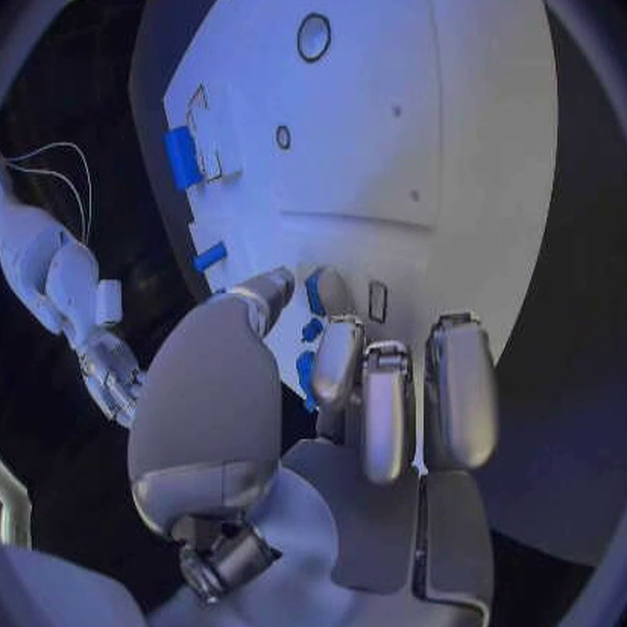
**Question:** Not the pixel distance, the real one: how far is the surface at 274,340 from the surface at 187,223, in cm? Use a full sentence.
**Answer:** From the surface at 274,340 to the surface at 187,223 it is 21.9cm.

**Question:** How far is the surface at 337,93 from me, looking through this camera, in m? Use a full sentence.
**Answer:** In camera coordinates, the surface at 337,93 has a depth of 0.074m.

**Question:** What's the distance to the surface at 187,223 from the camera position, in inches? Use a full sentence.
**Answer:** The surface at 187,223 has a depth from the camera of 11.7in.

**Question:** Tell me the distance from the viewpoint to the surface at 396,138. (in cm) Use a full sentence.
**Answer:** The surface at 396,138 sits 7.0cm from the camera.

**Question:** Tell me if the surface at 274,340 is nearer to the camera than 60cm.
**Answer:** yep

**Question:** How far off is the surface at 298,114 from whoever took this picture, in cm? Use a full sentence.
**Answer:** The surface at 298,114 appears at a camera distance of 9.1cm.

